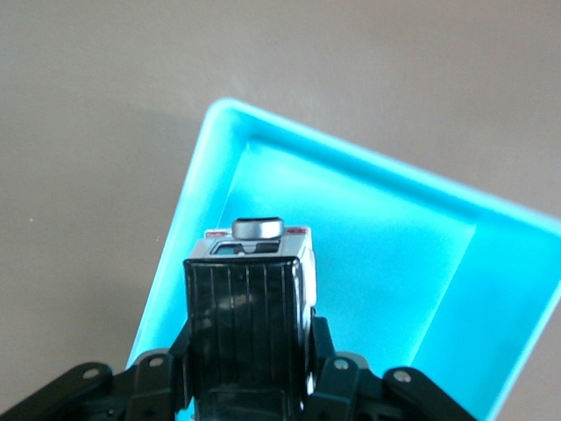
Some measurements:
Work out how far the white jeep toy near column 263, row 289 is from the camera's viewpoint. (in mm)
The white jeep toy near column 263, row 289 sits about 122 mm away.
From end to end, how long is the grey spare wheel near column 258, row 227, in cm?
It comes to about 2 cm.
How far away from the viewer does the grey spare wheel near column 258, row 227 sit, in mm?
Depth: 144 mm.
